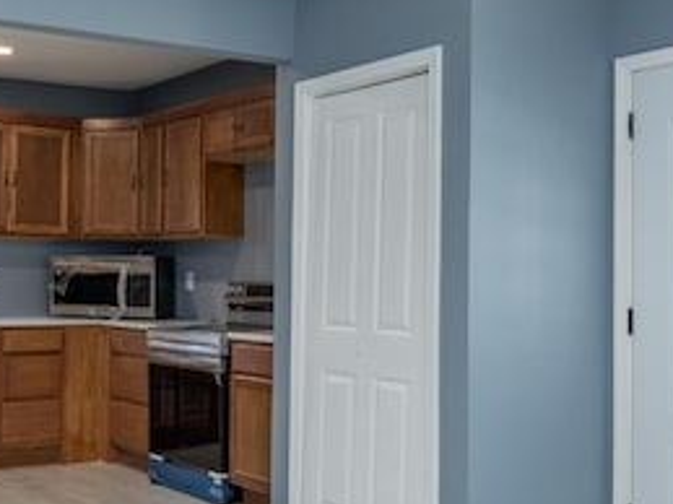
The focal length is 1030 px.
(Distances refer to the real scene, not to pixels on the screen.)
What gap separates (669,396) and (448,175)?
45.0 inches

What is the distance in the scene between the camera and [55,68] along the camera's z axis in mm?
6093

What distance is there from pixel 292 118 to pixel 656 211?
1.49 metres

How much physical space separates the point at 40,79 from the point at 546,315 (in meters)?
3.85

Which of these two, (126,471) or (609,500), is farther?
(126,471)

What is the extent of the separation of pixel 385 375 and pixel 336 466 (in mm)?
476

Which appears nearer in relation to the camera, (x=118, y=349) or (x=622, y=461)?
(x=622, y=461)

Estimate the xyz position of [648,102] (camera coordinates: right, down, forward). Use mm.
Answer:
(1127, -548, 4071)

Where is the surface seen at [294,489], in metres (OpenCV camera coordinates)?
(-0.18, 1.01, 4.40)

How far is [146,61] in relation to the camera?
5886 mm

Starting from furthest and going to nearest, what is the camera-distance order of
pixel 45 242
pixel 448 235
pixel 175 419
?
pixel 45 242 → pixel 175 419 → pixel 448 235

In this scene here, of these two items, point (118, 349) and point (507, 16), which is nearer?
point (507, 16)

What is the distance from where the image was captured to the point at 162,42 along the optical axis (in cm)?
411

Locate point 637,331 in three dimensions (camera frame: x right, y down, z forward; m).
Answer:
(1.10, 0.30, 4.08)

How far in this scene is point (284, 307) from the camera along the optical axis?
178 inches

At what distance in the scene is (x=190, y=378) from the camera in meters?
5.35

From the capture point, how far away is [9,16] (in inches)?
144

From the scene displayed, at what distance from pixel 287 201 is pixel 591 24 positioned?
1.39 meters

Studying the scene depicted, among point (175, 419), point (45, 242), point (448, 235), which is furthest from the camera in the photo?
point (45, 242)

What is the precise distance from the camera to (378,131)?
4134 millimetres

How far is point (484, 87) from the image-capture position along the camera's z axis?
3761mm

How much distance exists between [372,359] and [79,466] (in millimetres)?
2590

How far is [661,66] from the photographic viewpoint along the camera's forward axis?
4.03m
